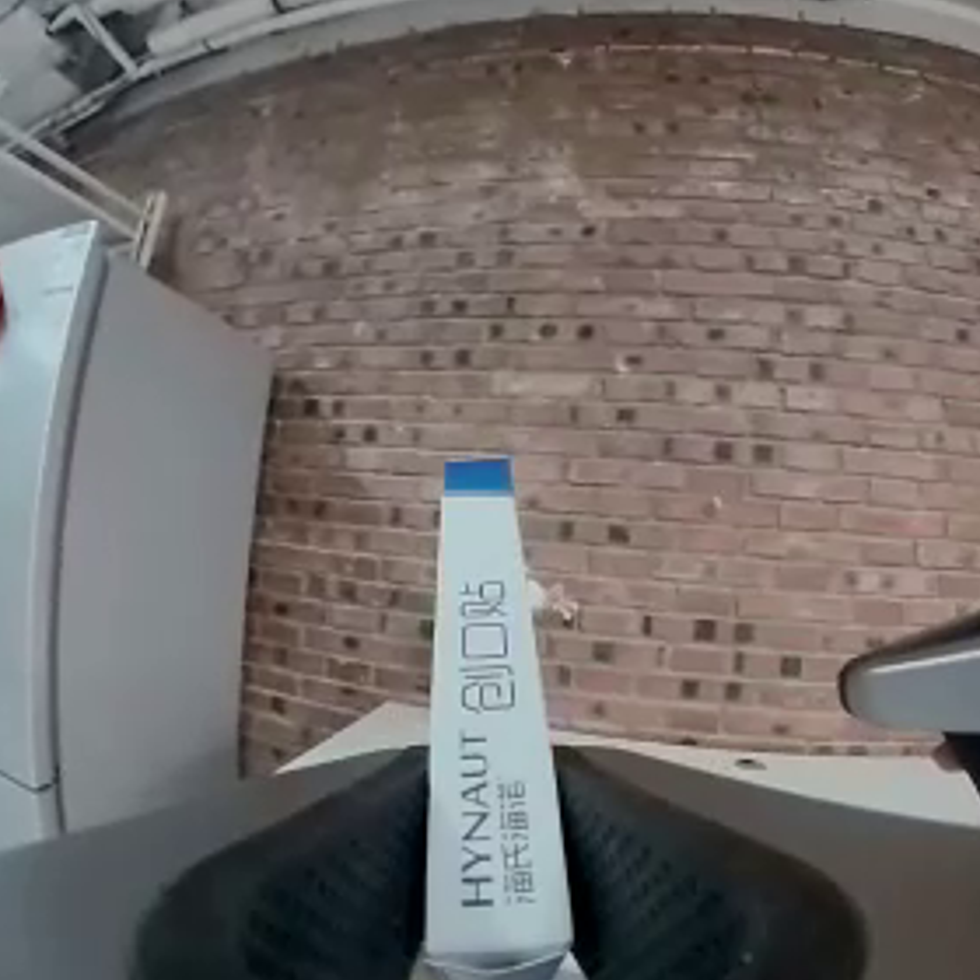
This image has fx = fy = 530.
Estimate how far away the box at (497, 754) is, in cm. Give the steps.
Physical span ≈ 2.4 cm
Edges: (428, 754), (551, 754)
Span in the image = 551 − 428 = 123 px
Depth = focal length × physical span ÷ span in the image = 530 × 2.4 ÷ 123 = 10.3 cm
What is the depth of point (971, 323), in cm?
90.0
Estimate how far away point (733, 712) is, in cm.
95.0
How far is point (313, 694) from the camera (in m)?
1.142
